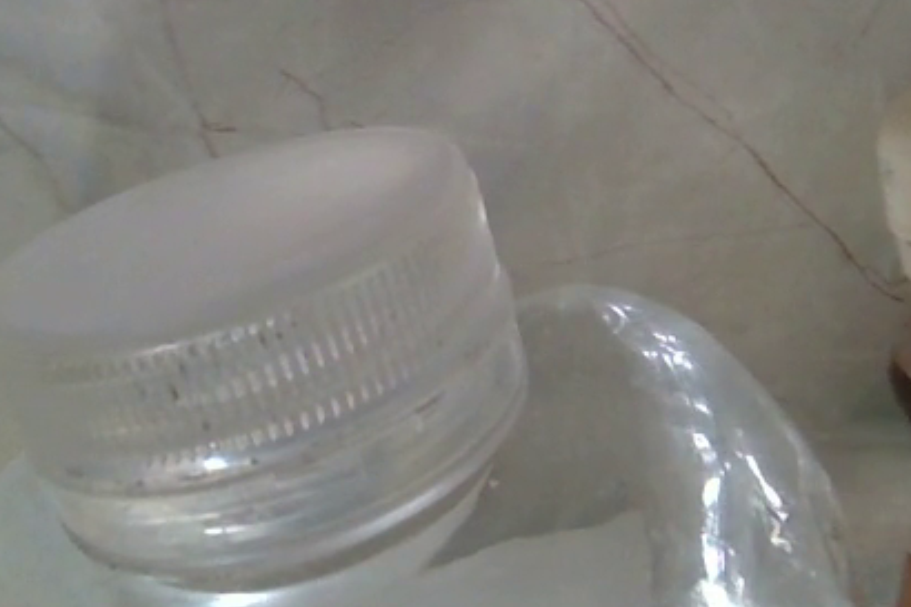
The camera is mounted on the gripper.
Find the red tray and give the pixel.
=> not in frame
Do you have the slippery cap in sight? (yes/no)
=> yes
